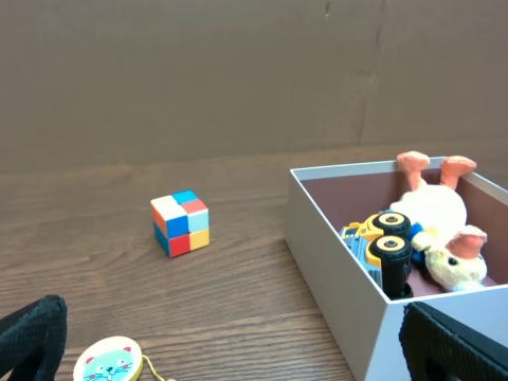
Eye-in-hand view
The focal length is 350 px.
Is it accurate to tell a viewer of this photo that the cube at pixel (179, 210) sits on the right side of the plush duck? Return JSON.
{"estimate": "no"}
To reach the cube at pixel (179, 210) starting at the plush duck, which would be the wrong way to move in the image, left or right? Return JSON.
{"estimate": "right"}
